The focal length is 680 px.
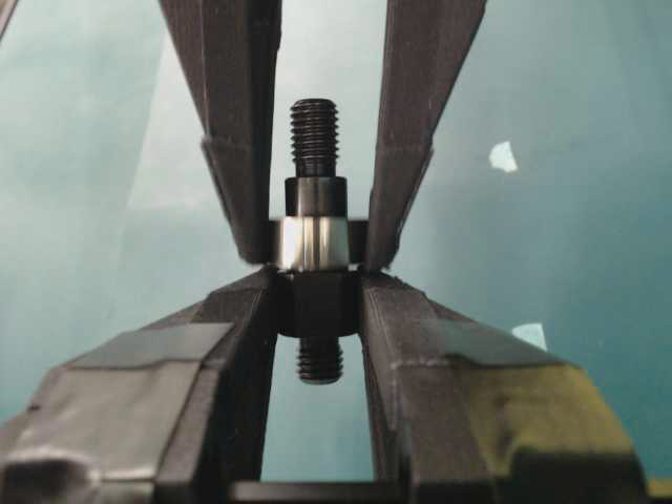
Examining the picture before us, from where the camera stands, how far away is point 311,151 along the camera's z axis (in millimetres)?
158

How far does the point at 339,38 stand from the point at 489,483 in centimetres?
32.8

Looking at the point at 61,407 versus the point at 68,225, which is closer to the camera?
the point at 61,407

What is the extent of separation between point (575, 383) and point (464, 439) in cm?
1.5

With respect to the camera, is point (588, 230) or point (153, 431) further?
point (588, 230)

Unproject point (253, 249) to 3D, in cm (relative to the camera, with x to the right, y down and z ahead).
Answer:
(-1.8, -0.3, 15.9)

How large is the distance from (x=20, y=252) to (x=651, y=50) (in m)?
0.315

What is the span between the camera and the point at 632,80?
304 millimetres

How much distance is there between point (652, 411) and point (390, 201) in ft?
0.518

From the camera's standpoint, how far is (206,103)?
0.418ft

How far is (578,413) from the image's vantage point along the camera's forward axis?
0.069 m

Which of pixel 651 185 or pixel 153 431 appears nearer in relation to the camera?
pixel 153 431

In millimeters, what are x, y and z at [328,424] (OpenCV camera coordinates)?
(-1, 62, 259)

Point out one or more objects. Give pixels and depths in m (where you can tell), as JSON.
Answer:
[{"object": "pale tape scrap", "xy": [503, 156], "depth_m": 0.300}, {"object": "short dark-grey threaded metal shaft", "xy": [313, 158], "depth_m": 0.158}, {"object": "small silver-grey metal ring washer", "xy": [312, 242]}]

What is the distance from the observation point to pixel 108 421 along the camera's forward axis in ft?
0.225

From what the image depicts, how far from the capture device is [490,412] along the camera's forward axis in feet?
0.231

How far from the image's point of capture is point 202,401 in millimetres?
72

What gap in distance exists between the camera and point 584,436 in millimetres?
67
